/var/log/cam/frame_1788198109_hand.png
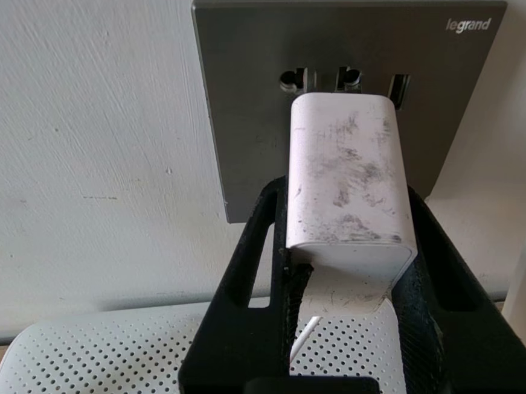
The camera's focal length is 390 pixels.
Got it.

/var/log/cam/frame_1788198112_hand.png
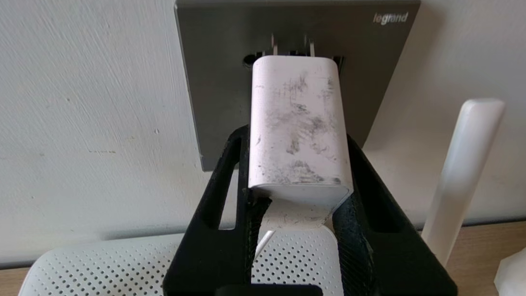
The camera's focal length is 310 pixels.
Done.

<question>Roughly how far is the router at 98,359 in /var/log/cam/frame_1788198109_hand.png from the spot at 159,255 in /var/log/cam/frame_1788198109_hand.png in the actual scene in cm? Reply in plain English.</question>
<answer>roughly 6.3 centimetres</answer>
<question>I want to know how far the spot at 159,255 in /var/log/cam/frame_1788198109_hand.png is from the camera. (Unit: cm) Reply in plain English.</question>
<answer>It's about 20.4 centimetres away.</answer>
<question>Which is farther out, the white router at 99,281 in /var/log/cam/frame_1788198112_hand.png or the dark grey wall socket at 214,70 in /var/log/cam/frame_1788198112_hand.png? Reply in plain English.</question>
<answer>Probably the white router.</answer>
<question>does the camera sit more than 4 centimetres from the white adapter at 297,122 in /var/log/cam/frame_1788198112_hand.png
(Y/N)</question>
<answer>Y.</answer>
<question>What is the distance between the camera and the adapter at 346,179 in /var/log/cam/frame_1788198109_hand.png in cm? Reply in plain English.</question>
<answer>That's 9.8 centimetres.</answer>
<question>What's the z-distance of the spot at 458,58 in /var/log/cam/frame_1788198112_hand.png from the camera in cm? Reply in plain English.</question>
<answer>Close to 14.4 centimetres.</answer>
